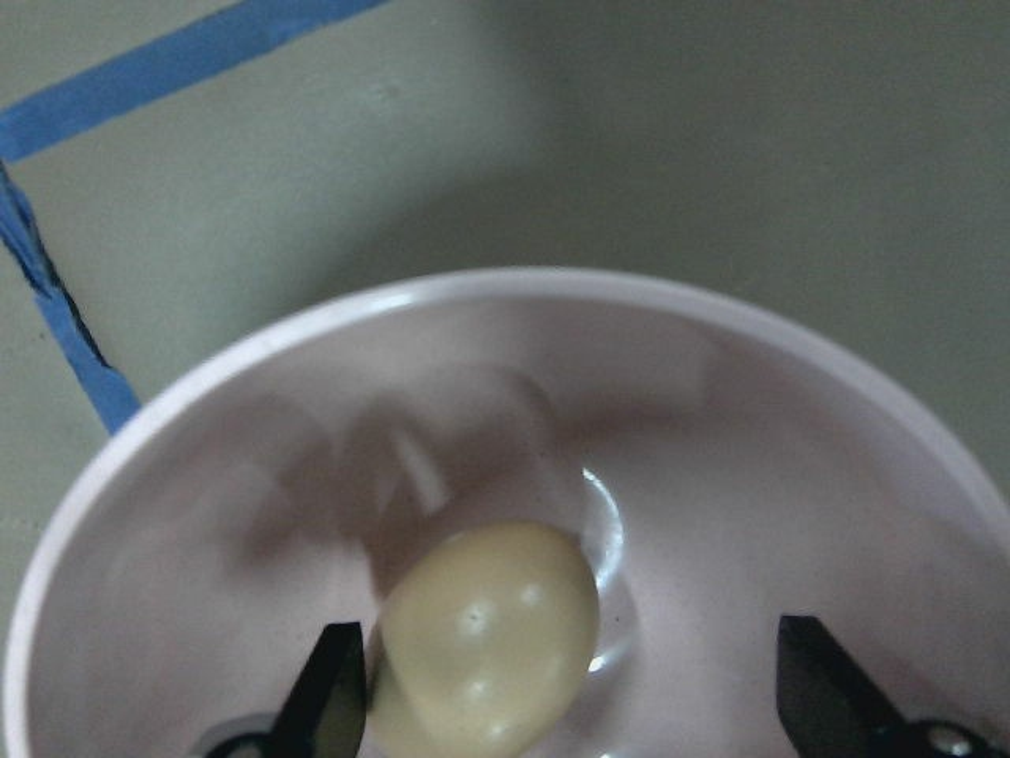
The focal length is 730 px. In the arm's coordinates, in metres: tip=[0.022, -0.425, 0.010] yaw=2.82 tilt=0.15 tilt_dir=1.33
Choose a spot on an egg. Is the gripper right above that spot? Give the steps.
Egg: at (485, 635)
Where the gripper would land: (566, 644)
Offset right in the image ~ -0.018 m
Offset up in the image ~ 0.015 m
Image right, in the arm's axes = (cos(yaw), sin(yaw)) = (cos(2.82), sin(2.82)) = (-0.949, 0.316)
Image up, in the arm's axes = (-sin(yaw), cos(yaw)) = (-0.316, -0.949)
Move = offset right * image right + offset up * image up = -0.018 * (-0.949, 0.316) + 0.015 * (-0.316, -0.949) = (0.012, -0.020) m
Target = tip + move = (0.022, -0.425) + (0.012, -0.020) = (0.034, -0.445) m
Length of the move = sqrt(0.012**2 + (-0.020)**2) = 0.023 m
Lined up (within 0.02 m)? 0.023 >= 0.02, so no
